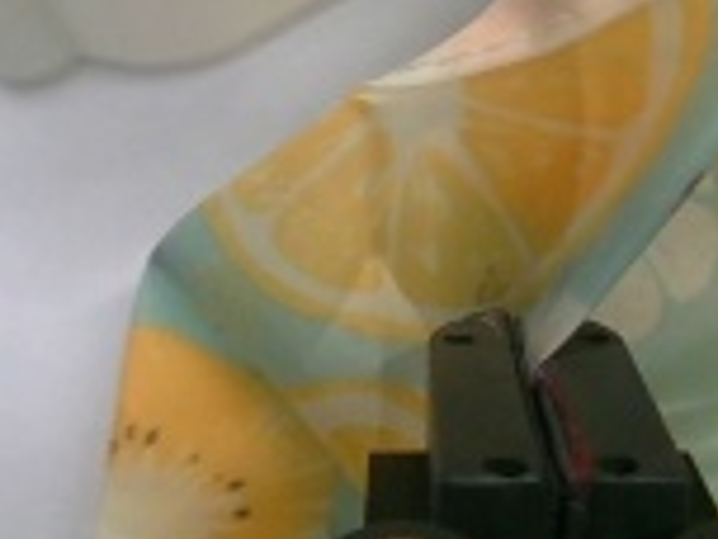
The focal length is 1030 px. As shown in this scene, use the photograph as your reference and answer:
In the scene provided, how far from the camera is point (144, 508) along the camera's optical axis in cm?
10.1

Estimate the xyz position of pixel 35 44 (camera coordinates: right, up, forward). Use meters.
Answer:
(-0.044, 0.030, 0.145)

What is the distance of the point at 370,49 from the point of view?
15.2 cm

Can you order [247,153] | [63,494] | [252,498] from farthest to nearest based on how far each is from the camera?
[247,153] → [63,494] → [252,498]

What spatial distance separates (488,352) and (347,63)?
7.2 cm

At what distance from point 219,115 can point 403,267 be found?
0.058 m

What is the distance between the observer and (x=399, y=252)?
10.4 centimetres

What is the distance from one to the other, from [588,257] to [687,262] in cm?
2.0

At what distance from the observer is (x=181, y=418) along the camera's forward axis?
0.338ft

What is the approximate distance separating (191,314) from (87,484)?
3.3 cm

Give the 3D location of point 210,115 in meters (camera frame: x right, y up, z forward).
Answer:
(-0.021, 0.022, 0.149)

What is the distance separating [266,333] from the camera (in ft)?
0.333

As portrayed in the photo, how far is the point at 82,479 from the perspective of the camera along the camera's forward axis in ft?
0.413

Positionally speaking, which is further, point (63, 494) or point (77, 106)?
point (77, 106)

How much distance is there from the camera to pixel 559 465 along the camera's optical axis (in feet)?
0.258

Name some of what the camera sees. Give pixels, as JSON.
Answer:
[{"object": "bag", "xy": [479, 177]}]

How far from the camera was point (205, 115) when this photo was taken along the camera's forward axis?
14.9 cm
